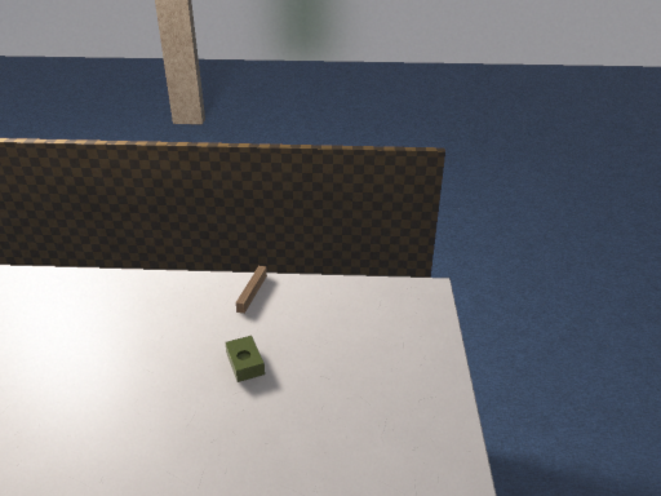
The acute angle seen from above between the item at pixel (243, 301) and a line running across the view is 76°.
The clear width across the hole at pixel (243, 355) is 21 mm.
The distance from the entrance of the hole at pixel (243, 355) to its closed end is 6 mm.
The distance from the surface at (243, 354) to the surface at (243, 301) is 124 mm.
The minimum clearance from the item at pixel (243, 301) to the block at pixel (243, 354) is 83 mm.
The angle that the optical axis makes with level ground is 33°.
